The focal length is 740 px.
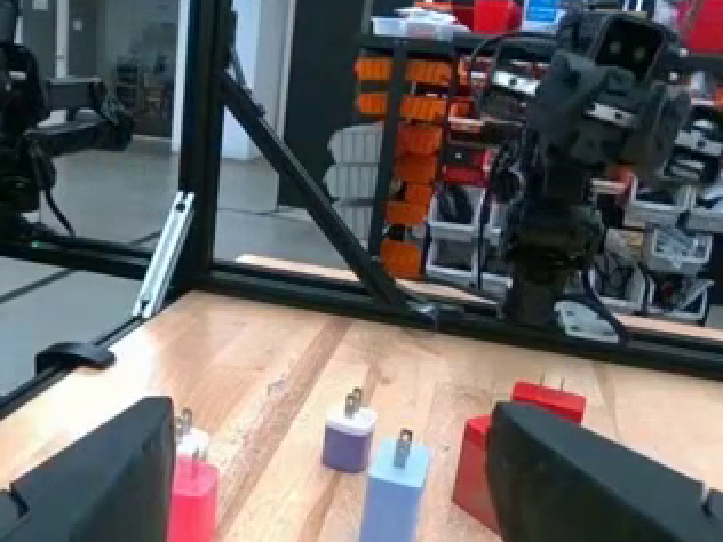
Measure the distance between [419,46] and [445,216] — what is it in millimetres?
540

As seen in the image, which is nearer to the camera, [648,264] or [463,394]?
[463,394]

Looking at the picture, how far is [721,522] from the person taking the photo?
7.2 cm

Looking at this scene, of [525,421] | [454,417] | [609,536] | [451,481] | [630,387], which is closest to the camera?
[609,536]

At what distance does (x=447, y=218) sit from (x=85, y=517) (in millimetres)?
2453

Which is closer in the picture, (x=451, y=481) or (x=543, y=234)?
(x=451, y=481)

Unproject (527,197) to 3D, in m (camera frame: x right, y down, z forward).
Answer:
(0.153, -0.068, 0.733)

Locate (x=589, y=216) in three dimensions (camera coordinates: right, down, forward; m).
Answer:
(0.208, -0.050, 0.730)

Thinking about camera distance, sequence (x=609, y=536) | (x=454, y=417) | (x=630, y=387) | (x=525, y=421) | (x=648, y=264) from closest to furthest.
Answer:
(x=609, y=536), (x=525, y=421), (x=454, y=417), (x=630, y=387), (x=648, y=264)

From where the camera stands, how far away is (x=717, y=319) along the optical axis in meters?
2.292

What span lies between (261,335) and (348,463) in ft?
0.824

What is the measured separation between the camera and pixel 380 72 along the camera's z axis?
2471 mm

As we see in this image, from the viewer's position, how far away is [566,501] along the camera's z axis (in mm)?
86

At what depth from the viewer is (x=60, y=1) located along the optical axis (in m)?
4.471

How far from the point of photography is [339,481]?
47.0cm

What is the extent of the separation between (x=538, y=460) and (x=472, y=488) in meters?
0.379

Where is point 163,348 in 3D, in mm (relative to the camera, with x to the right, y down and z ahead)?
(-175, 69, 636)

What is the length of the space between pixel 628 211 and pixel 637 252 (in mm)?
121

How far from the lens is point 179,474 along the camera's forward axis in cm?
37.9

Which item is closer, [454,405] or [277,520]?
[277,520]

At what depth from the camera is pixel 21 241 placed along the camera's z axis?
2.750 ft

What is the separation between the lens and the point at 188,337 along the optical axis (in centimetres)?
67.4

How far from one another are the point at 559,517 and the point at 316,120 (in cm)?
372.7
